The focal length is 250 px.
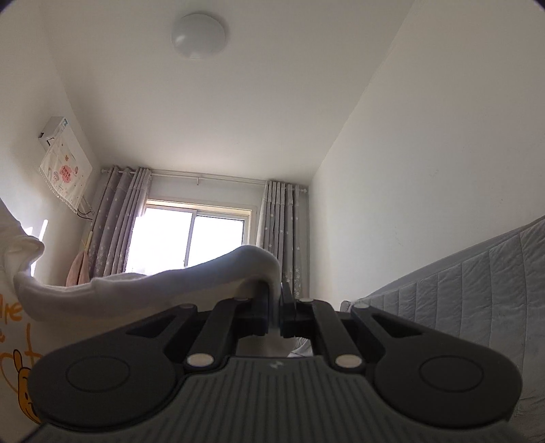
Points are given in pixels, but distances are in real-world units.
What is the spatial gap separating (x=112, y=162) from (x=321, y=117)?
252.5cm

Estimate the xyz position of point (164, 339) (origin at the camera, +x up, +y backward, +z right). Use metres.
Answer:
(-0.032, -0.062, -0.031)

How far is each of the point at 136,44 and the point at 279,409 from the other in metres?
2.207

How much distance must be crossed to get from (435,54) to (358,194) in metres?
1.156

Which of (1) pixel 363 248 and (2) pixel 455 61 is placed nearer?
(2) pixel 455 61

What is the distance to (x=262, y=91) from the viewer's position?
1.892m

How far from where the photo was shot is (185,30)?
1302 millimetres

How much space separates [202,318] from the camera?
8.4 centimetres

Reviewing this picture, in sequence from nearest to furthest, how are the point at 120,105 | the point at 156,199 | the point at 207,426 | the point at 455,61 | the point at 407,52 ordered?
1. the point at 207,426
2. the point at 455,61
3. the point at 407,52
4. the point at 120,105
5. the point at 156,199

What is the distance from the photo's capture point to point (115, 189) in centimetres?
265.3

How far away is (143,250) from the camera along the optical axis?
2606mm

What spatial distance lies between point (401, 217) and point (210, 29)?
1.731 m

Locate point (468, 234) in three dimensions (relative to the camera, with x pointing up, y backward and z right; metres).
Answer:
(-0.034, -0.764, 0.745)

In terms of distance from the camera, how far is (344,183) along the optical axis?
6.860 feet

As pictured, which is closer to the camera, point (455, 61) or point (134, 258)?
point (455, 61)

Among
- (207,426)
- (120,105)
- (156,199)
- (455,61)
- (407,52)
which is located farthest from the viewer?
(156,199)

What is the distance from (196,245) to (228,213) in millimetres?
536

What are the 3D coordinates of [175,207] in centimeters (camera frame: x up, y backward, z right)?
(23.1, -289.0, -118.6)

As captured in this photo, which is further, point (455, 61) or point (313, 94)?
point (313, 94)

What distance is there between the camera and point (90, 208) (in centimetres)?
239.8

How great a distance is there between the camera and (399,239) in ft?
4.057

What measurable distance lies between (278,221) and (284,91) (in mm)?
1436

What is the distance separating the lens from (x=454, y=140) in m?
0.865
